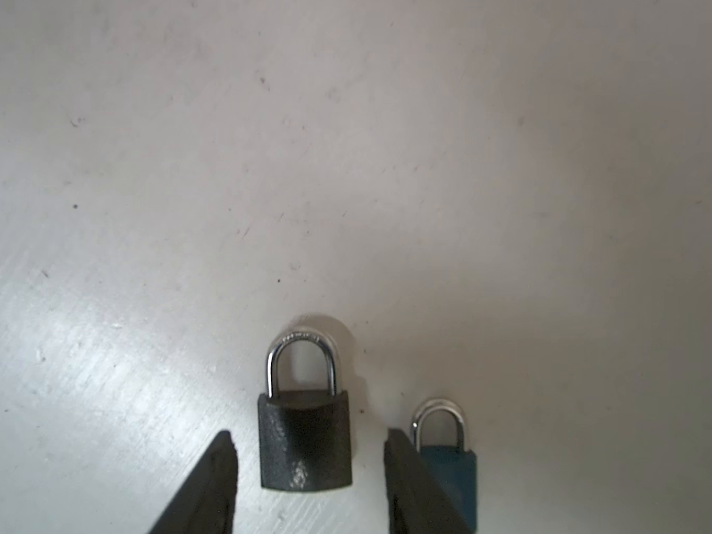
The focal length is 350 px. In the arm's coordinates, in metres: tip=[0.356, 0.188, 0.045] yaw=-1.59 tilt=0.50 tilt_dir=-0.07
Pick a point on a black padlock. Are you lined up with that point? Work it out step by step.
Black padlock: at (305, 434)
Spot straight below the gripper: (305, 409)
Offset right in the image ≈ -0.001 m
Offset up in the image ≈ -0.008 m
Image right, in the arm's axes = (cos(yaw), sin(yaw)) = (cos(-1.59), sin(-1.59)) = (-0.019, -1.000)
Image up, in the arm's axes = (-sin(yaw), cos(yaw)) = (1.000, -0.019)
Move = offset right · image right + offset up · image up = -0.001 · (-0.019, -1.000) + (-0.008) · (1.000, -0.019) = (-0.008, 0.001) m
Target = tip + move = (0.356, 0.188) + (-0.008, 0.001) = (0.348, 0.189) m
Length of the move = √((-0.008)² + 0.001²) = 0.008 m
Lined up (within 0.02 m)? 0.008 < 0.02, so yes
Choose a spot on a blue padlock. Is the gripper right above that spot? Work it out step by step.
Blue padlock: at (452, 469)
Spot straight below the gripper: (305, 409)
Offset right in the image ≈ 0.050 m
Offset up in the image ≈ -0.021 m
Image right, in the arm's axes = (cos(yaw), sin(yaw)) = (cos(-1.59), sin(-1.59)) = (-0.019, -1.000)
Image up, in the arm's axes = (-sin(yaw), cos(yaw)) = (1.000, -0.019)
Move = offset right · image right + offset up · image up = 0.050 · (-0.019, -1.000) + (-0.021) · (1.000, -0.019) = (-0.022, -0.050) m
Target = tip + move = (0.356, 0.188) + (-0.022, -0.050) = (0.334, 0.138) m
Length of the move = √((-0.022)² + (-0.050)²) = 0.055 m
Lined up (within 0.02 m)? 0.055 ≥ 0.02, so no
